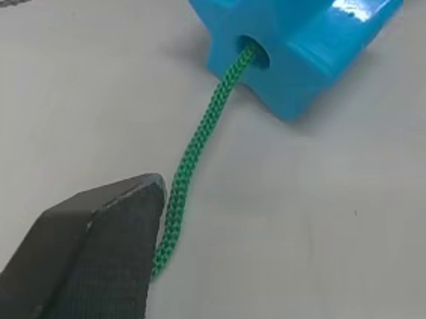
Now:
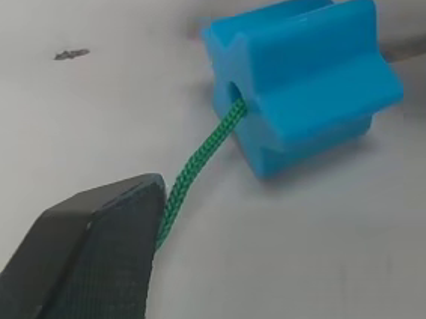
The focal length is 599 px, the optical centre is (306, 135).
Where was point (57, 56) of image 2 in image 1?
out of view
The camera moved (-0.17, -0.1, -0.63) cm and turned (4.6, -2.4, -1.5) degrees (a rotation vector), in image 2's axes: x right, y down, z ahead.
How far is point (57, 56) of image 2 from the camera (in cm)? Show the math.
Match in image 1: out of view, so can't triangulate
Depth ≈ 13.6 cm
